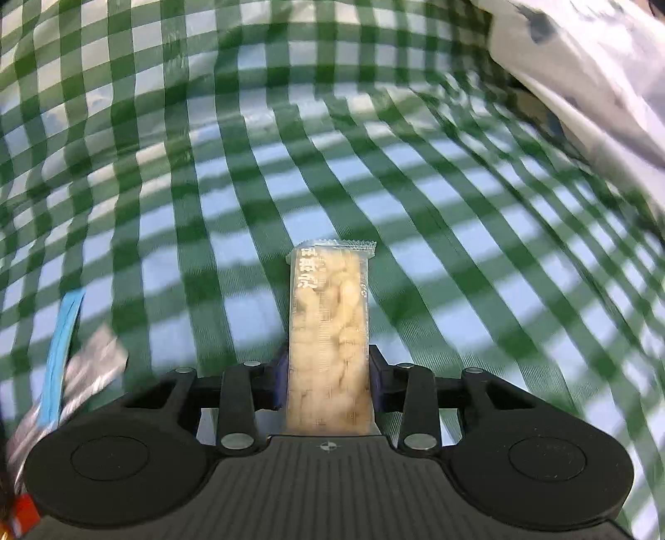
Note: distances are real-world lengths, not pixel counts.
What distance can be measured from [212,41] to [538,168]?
39.4 cm

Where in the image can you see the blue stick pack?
(62,344)

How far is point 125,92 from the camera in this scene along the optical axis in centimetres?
23.0

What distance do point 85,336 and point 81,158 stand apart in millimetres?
212

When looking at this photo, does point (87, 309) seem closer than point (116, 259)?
Yes

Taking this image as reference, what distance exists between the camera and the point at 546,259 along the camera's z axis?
20.6cm

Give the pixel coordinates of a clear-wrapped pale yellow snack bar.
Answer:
(331, 315)

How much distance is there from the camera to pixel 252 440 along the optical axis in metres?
0.057

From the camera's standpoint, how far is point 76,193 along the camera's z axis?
0.240 m

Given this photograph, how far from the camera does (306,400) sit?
0.112 m

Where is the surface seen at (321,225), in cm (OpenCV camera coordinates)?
(-0.6, -3.8, 22.2)

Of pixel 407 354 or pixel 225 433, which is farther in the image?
pixel 407 354

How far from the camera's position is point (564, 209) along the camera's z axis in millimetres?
246

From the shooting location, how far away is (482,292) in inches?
7.41

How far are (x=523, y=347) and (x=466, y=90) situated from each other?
39.9cm

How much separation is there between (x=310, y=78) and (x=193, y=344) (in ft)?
1.070

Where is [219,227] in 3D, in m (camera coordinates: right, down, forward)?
(-0.081, -0.038, 0.218)

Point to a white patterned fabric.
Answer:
(581, 74)

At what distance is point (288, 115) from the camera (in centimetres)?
31.2
